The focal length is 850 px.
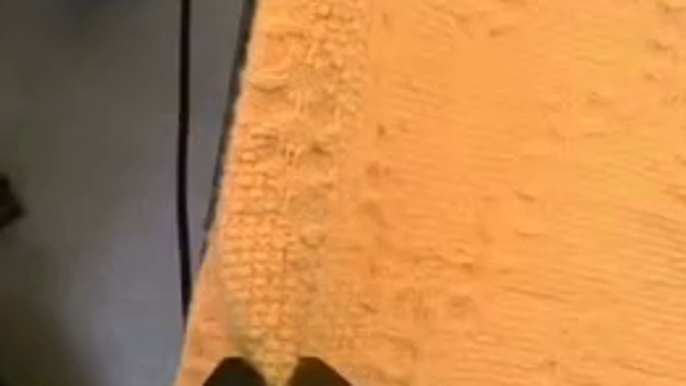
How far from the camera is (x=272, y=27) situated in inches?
4.75

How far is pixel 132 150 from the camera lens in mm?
784

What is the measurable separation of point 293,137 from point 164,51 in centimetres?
71.0

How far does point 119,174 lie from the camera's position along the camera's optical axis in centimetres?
78.0

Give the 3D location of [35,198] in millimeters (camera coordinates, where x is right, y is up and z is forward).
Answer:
(-288, -4, 769)

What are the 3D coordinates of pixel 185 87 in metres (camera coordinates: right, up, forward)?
(-0.149, 0.098, 0.795)

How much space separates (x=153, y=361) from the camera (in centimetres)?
76.1

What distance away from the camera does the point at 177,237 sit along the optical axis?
77.8 cm

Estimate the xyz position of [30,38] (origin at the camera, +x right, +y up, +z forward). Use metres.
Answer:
(-0.298, 0.149, 0.788)

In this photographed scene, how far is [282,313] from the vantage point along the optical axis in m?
0.110

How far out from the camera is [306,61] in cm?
12.2

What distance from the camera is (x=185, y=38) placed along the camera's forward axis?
801mm

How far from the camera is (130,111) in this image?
0.788 m
